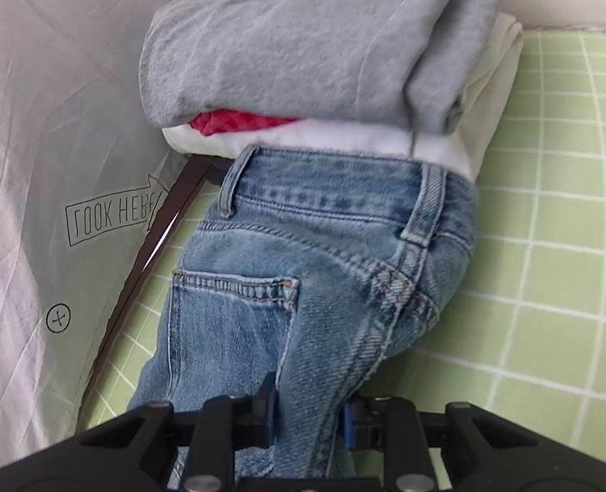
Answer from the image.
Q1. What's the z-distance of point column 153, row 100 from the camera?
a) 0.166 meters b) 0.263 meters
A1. b

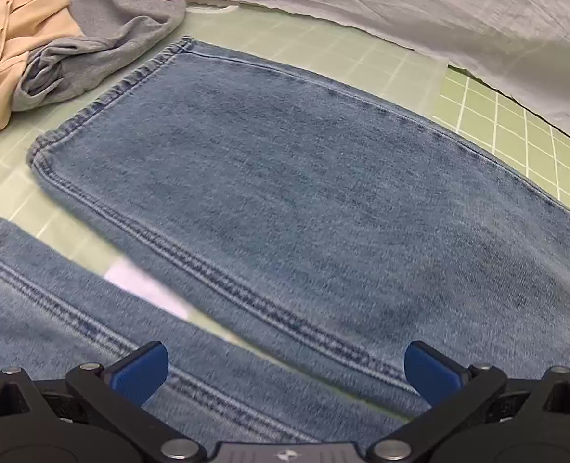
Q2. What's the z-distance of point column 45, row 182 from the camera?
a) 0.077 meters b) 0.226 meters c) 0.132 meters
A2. b

